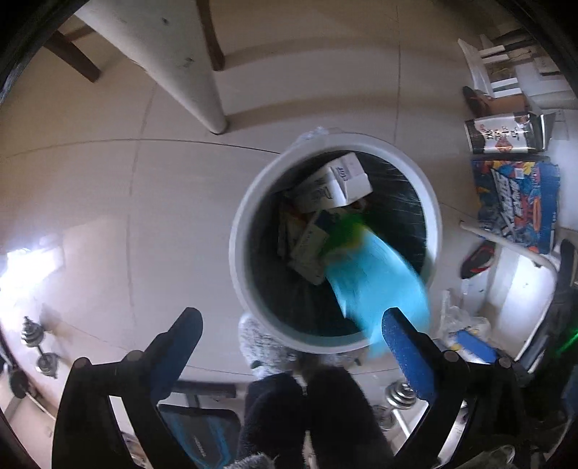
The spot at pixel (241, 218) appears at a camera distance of 190 millimeters.
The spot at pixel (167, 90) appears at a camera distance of 157 millimeters.
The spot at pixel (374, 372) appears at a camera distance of 631 millimeters.
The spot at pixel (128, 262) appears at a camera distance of 426 millimeters.
